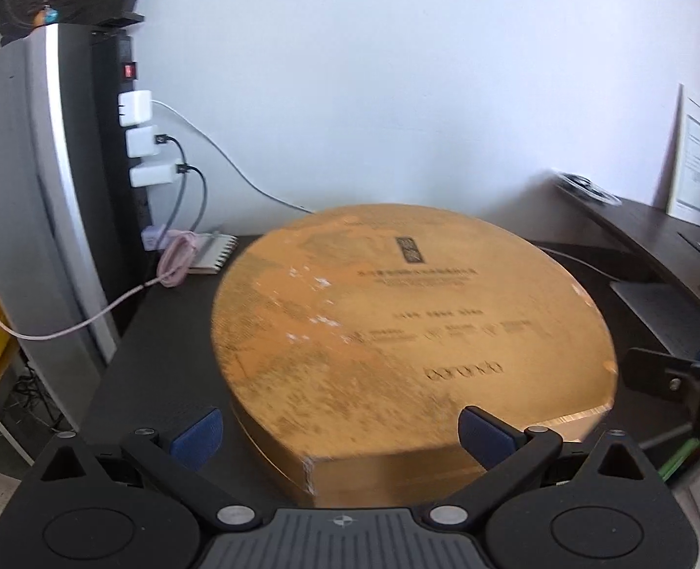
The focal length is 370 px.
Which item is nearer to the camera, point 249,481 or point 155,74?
point 249,481

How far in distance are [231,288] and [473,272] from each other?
218mm

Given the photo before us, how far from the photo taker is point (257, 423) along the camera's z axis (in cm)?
20.3

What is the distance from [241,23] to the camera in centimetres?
43.5

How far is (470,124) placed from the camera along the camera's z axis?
54.4 cm

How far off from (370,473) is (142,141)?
1.546ft

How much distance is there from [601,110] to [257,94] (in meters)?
0.62

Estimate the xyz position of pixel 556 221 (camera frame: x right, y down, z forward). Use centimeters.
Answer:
(41.5, -13.6, 64.1)

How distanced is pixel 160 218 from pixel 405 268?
0.48 metres

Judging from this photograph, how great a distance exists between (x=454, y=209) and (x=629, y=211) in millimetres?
359

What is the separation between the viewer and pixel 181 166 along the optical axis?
0.46 m

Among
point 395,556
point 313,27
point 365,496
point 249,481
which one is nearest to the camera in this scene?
point 395,556

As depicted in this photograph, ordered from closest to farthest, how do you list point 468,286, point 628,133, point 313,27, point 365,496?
point 365,496
point 468,286
point 313,27
point 628,133

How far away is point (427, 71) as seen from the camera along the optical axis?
1.631 ft

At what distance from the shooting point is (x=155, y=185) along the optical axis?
21.53 inches

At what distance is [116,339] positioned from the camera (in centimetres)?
45.7

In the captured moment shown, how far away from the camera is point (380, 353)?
9.61 inches

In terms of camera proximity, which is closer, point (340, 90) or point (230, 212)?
point (340, 90)

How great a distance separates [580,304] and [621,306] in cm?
28.3

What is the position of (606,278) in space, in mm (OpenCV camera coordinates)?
(468, -23, 542)

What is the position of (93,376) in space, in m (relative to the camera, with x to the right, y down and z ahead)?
(-0.419, 0.139, 0.466)

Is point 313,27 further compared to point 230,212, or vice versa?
point 230,212

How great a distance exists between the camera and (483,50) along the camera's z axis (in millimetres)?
474
